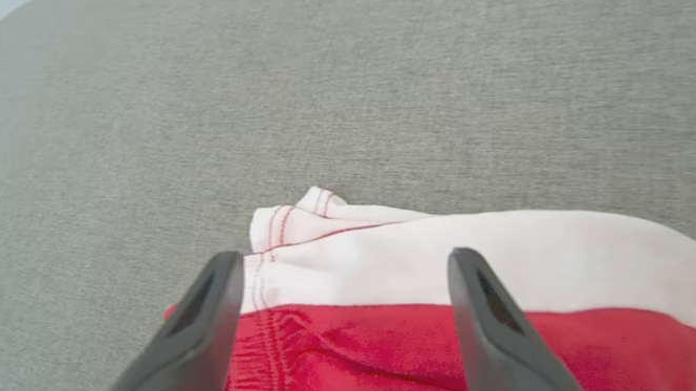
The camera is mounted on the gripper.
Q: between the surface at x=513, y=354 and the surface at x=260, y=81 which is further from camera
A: Looks like the surface at x=260, y=81.
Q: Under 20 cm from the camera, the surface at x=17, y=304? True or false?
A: False.
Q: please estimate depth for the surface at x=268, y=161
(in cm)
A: I'd estimate 26.0 cm.
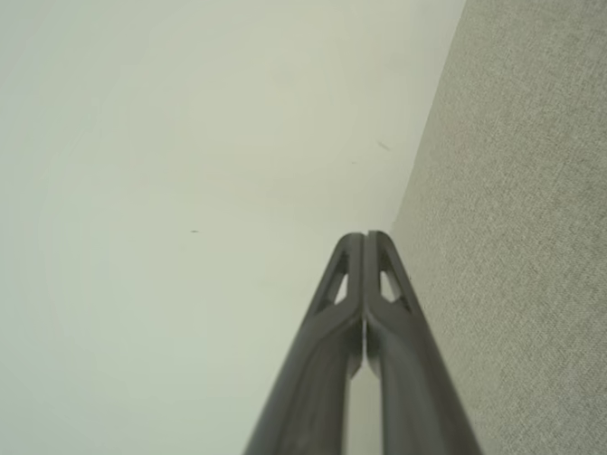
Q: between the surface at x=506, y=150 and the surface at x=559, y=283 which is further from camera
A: Looks like the surface at x=506, y=150.
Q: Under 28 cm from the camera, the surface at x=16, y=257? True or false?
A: False.
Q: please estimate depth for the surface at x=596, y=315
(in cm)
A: I'd estimate 16.7 cm.
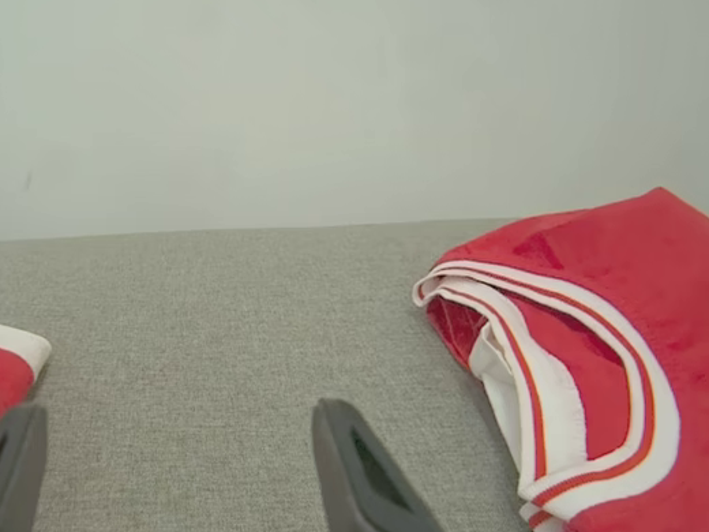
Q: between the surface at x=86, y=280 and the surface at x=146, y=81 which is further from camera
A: Looks like the surface at x=146, y=81.
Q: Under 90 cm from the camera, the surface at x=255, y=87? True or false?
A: True.
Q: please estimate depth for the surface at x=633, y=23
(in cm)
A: I'd estimate 67.1 cm.
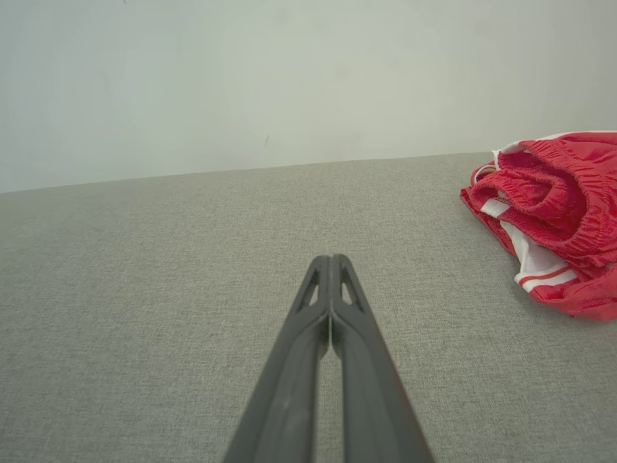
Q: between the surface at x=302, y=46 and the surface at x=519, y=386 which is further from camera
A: Looks like the surface at x=302, y=46.
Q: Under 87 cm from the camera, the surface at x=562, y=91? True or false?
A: True.
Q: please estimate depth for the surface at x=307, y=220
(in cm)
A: I'd estimate 31.0 cm.
